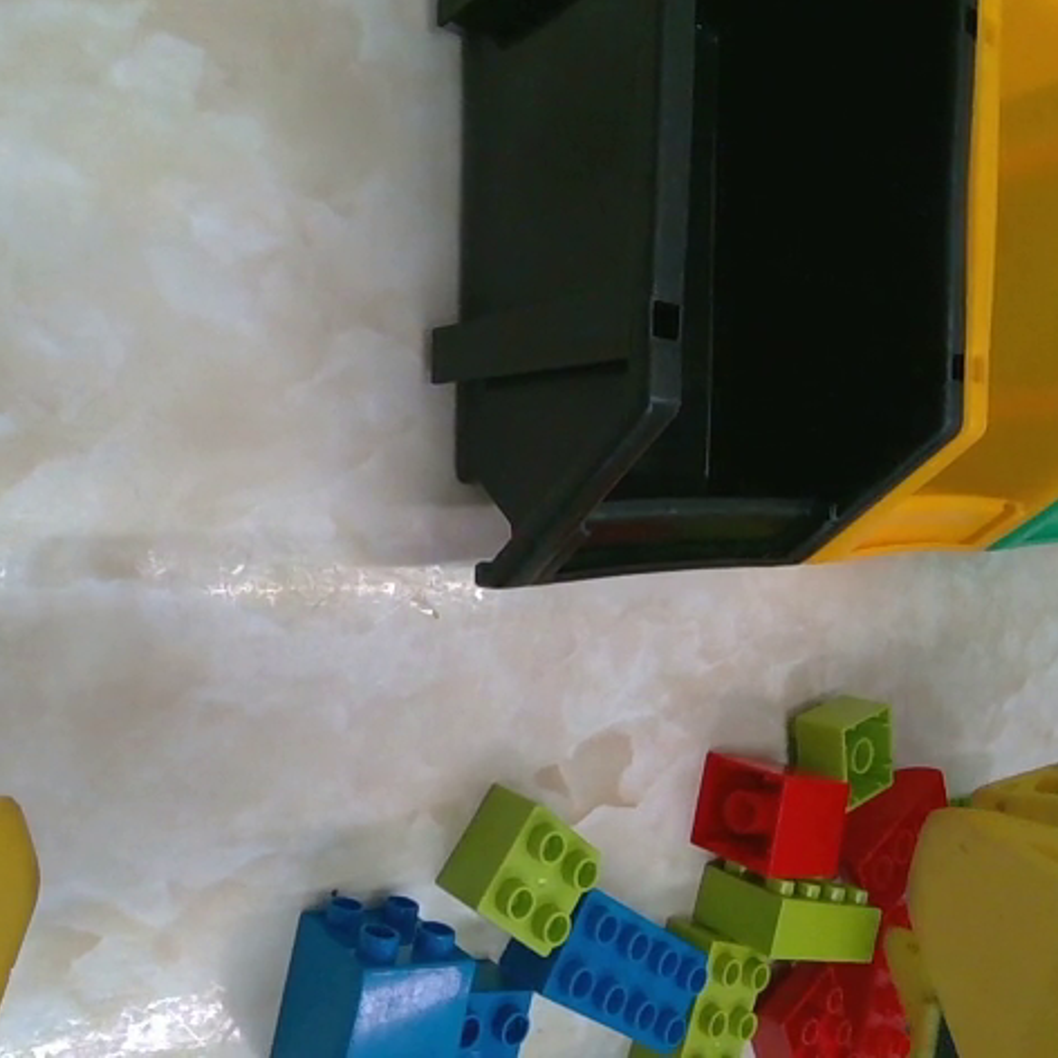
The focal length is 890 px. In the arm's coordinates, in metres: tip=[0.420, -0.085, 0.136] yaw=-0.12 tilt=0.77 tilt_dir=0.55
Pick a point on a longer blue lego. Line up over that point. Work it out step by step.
Longer blue lego: pixel (377, 980)
Going straight down, the gripper lands at: (132, 679)
Error right in the picture ≈ 0.043 m
Error up in the picture ≈ -0.065 m
Picture right, in the arm's axes = (cos(yaw), sin(yaw)) = (cos(-0.12), sin(-0.12)) = (0.993, -0.120)
Picture up, in the arm's axes = (-sin(yaw), cos(yaw)) = (0.120, 0.993)
Move = error right · picture right + error up · picture up = 0.043 · (0.993, -0.120) + (-0.065) · (0.120, 0.993) = (0.035, -0.070) m
New position = tip + move = (0.420, -0.085) + (0.035, -0.070) = (0.455, -0.155) m
Length of the move = √(0.035² + (-0.070)²) = 0.078 m
Lined up already (within 0.02 m)? 0.078 ≥ 0.02, so no
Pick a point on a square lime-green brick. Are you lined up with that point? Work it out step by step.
Square lime-green brick: pixel (521, 868)
Going straight down, the gripper lands at: (132, 679)
Error right in the picture ≈ 0.092 m
Error up in the picture ≈ -0.055 m
Picture right, in the arm's axes = (cos(yaw), sin(yaw)) = (cos(-0.12), sin(-0.12)) = (0.993, -0.120)
Picture up, in the arm's axes = (-sin(yaw), cos(yaw)) = (0.120, 0.993)
Move = error right · picture right + error up · picture up = 0.092 · (0.993, -0.120) + (-0.055) · (0.120, 0.993) = (0.085, -0.066) m
New position = tip + move = (0.420, -0.085) + (0.085, -0.066) = (0.505, -0.151) m
Length of the move = √(0.085² + (-0.066)²) = 0.108 m
Lined up (within 0.02 m)? 0.108 ≥ 0.02, so no
